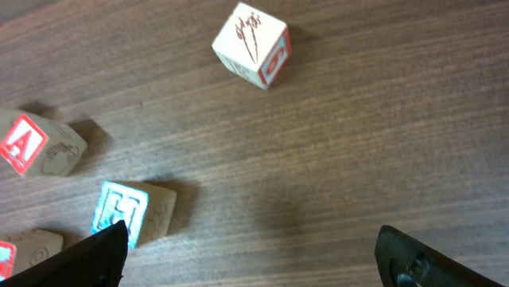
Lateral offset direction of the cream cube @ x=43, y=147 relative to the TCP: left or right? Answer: left
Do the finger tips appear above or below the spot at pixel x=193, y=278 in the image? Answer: above
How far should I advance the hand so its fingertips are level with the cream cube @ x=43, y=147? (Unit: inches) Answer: around 2.8 in
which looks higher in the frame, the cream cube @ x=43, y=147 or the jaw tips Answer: the cream cube @ x=43, y=147
